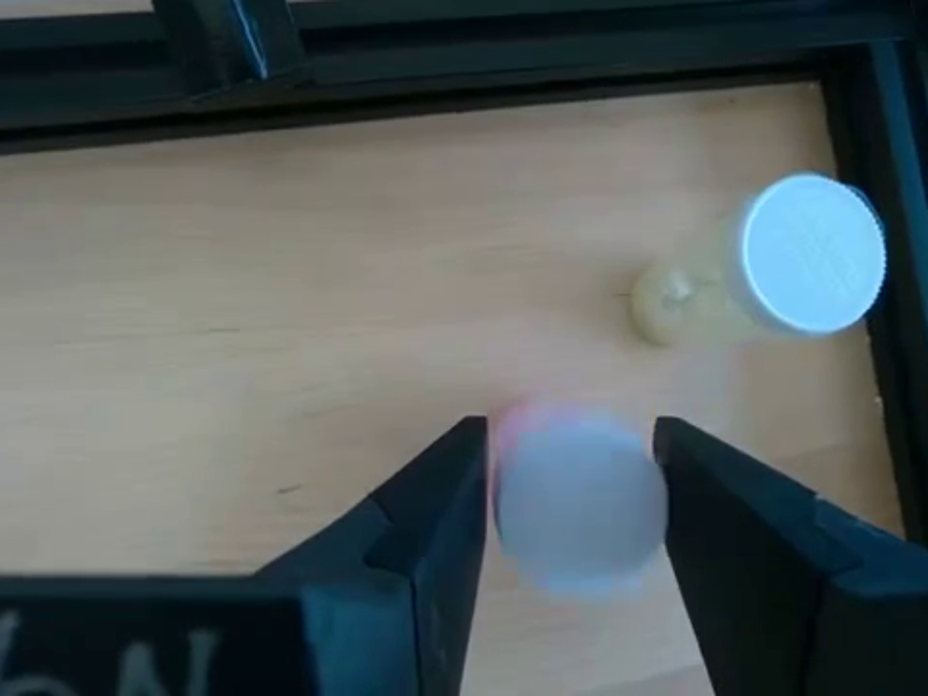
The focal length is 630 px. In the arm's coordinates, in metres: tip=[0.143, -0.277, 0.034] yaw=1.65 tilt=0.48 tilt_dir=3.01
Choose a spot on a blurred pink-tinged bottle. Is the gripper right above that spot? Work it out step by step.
Blurred pink-tinged bottle: at (573, 507)
Spot straight below the gripper: (574, 452)
Offset right in the picture ≈ -0.003 m
Offset up in the picture ≈ -0.007 m
Picture right, in the arm's axes = (cos(yaw), sin(yaw)) = (cos(1.65), sin(1.65)) = (-0.079, 0.997)
Picture up, in the arm's axes = (-sin(yaw), cos(yaw)) = (-0.997, -0.079)
Move = offset right · picture right + offset up · picture up = -0.003 · (-0.079, 0.997) + (-0.007) · (-0.997, -0.079) = (0.007, -0.002) m
New position = tip + move = (0.143, -0.277) + (0.007, -0.002) = (0.150, -0.279) m
Length of the move = √(0.007² + (-0.002)²) = 0.007 m
Lined up (within 0.02 m)? 0.007 < 0.02, so yes
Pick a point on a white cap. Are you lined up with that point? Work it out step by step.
White cap: at (809, 256)
Spot straight below the gripper: (574, 452)
Offset right in the picture ≈ 0.037 m
Offset up in the picture ≈ 0.032 m
Picture right, in the arm's axes = (cos(yaw), sin(yaw)) = (cos(1.65), sin(1.65)) = (-0.079, 0.997)
Picture up, in the arm's axes = (-sin(yaw), cos(yaw)) = (-0.997, -0.079)
Move = offset right · picture right + offset up · picture up = 0.037 · (-0.079, 0.997) + 0.032 · (-0.997, -0.079) = (-0.035, 0.034) m
New position = tip + move = (0.143, -0.277) + (-0.035, 0.034) = (0.108, -0.243) m
Length of the move = √((-0.035)² + 0.034²) = 0.049 m
Lined up (within 0.02 m)? 0.049 ≥ 0.02, so no
